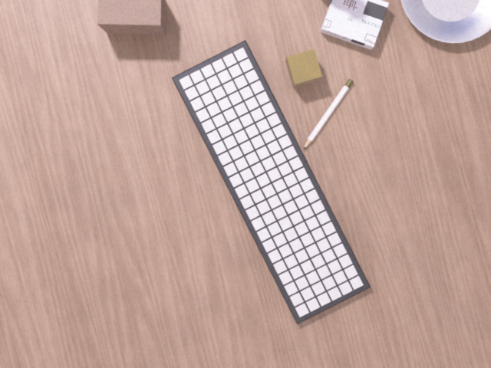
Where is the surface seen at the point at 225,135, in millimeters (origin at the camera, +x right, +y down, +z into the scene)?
(-32, -76, 1190)

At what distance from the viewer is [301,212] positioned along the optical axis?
119.5cm

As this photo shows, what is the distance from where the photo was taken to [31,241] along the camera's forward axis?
1.210 m

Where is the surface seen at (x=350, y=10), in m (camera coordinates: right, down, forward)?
(0.161, -0.267, 1.175)

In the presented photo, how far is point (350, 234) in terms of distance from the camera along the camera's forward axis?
3.969 feet

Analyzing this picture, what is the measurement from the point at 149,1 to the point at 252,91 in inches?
8.14

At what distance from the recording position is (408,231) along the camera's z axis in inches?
47.63

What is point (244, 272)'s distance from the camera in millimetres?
1211

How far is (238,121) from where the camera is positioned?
3.902 feet

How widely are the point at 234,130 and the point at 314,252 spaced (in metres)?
0.227

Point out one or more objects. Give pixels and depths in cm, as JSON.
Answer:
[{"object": "pencil", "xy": [328, 112], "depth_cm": 119.8}, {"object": "block", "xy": [303, 67], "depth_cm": 116.1}]

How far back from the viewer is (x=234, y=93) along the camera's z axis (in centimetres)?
118.8

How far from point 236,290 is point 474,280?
37.7cm

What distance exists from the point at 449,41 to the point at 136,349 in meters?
0.687

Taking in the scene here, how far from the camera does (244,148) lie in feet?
3.904
